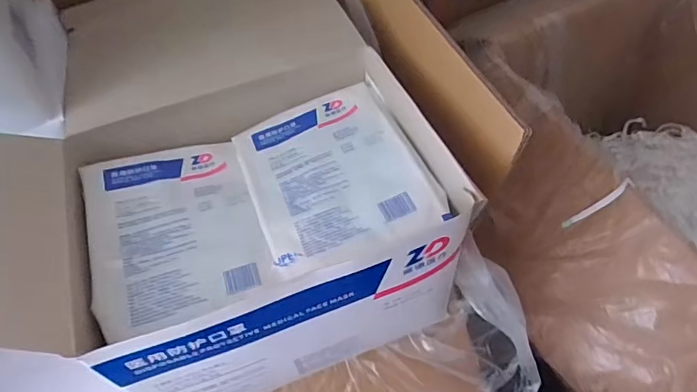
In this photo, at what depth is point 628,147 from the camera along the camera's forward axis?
0.863 meters

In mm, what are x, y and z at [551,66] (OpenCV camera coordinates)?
(320, -205, 772)

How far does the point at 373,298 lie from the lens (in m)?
0.353

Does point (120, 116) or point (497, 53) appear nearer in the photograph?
point (120, 116)

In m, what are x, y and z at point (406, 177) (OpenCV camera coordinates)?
(0.044, -0.014, 0.371)

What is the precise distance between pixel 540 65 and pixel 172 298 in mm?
633

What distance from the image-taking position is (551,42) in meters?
0.729

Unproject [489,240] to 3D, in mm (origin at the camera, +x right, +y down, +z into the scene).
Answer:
(178, 56, 616)

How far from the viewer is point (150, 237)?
359mm

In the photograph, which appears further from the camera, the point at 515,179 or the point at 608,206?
the point at 515,179

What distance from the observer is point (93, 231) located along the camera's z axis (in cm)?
36.0

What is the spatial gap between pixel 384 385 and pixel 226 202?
23.0 centimetres

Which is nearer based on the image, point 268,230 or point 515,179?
point 268,230

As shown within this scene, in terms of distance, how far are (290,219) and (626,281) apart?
0.376 meters

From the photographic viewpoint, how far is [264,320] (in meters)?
0.318

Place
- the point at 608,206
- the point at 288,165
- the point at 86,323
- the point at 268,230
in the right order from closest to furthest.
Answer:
the point at 86,323
the point at 268,230
the point at 288,165
the point at 608,206

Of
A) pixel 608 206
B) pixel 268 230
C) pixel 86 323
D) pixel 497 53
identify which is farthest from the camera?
pixel 497 53

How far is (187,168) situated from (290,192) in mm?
94

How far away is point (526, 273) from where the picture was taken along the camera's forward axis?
0.586 metres

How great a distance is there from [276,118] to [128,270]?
18.2cm

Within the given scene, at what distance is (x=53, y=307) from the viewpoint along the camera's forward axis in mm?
291

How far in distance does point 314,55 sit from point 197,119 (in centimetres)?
12.2

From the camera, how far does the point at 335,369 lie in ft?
1.489
